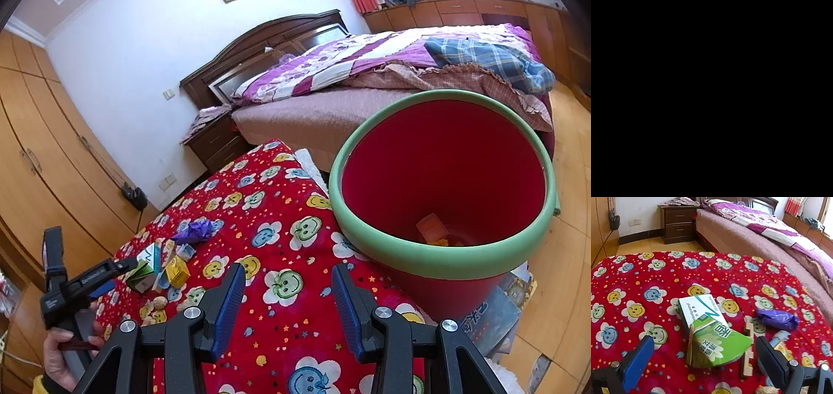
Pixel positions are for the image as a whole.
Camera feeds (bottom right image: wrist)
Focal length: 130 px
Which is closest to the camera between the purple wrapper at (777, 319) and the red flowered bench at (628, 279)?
purple wrapper

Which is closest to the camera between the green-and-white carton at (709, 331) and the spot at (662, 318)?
green-and-white carton at (709, 331)

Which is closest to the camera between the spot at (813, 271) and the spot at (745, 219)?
spot at (813, 271)

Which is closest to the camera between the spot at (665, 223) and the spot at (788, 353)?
spot at (788, 353)

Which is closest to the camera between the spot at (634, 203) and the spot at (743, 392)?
spot at (743, 392)

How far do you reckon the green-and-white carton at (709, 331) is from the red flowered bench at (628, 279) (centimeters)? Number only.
18.8

